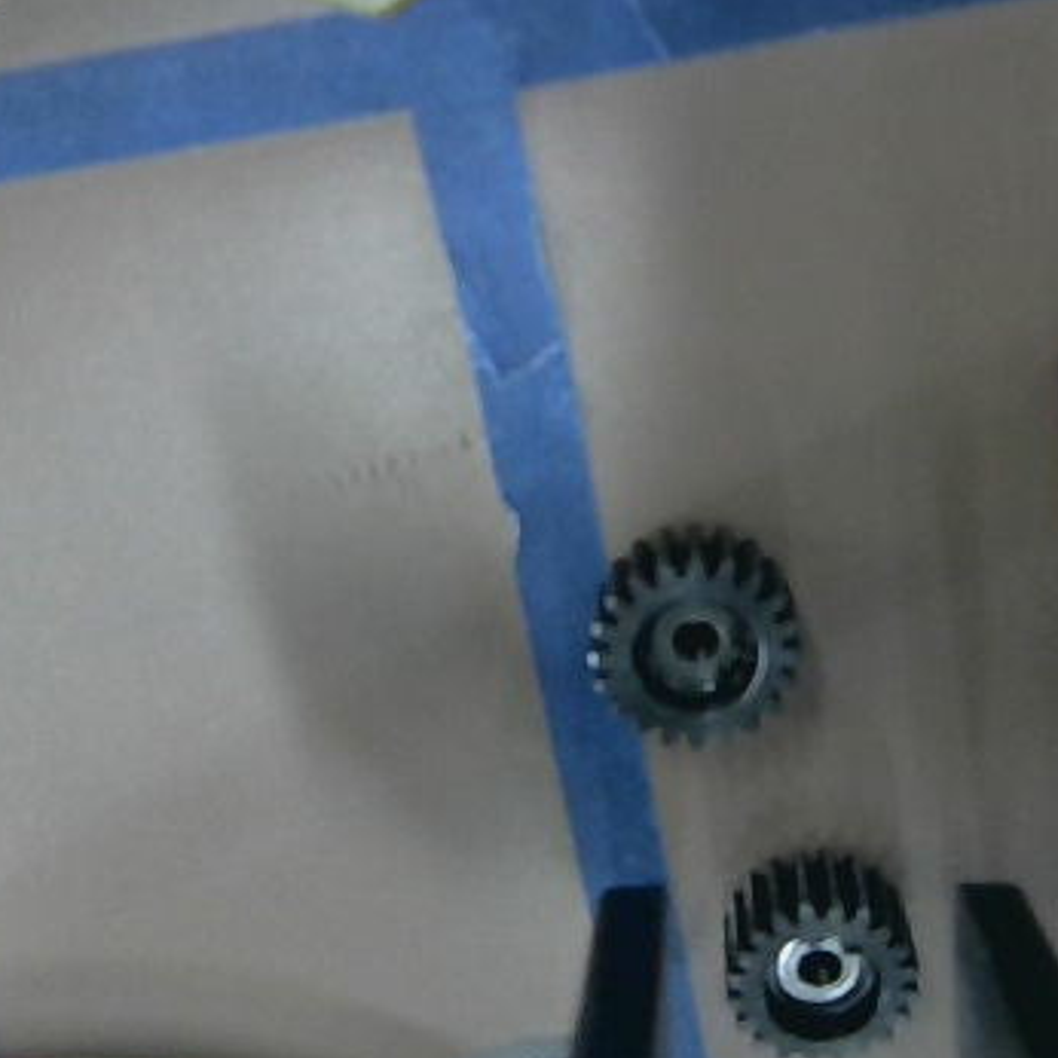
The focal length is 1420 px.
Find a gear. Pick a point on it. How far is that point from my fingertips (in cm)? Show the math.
Where the fingertips would meet: pixel (809, 972), depth ≈ 16.0 cm
Gear: pixel (695, 634), depth ≈ 14.8 cm
Ahead = object depth − fingertip depth = 14.8 − 16.0 = -1.2 cm
Right of the fingertips ≈ -1.3 cm
Down from the fingertips ≈ -4.0 cm
Total distance = √(ahead² + right² + down²) = √((-1.2)² + (-1.3)² + (-4.0)²) = 4.4 cm
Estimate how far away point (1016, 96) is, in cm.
14.0
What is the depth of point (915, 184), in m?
0.142
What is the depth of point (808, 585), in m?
0.155
